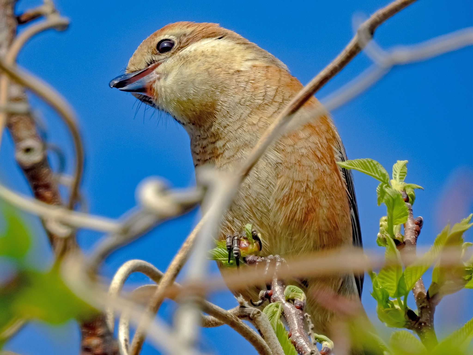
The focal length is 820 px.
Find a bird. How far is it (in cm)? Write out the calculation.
Pixel: (230, 130)
Opposite edges: (166, 26), (360, 296)
Size in pixels = √((360 - 166)² + (296 - 26)²) = 332 px
True size ≈ 9.5 cm
Depth = focal length × true size / size in pixels = 820 × 9.5 / 332 = 23.5 cm
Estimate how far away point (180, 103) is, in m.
0.244
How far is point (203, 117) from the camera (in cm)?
23.9
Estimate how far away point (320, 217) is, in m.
0.224
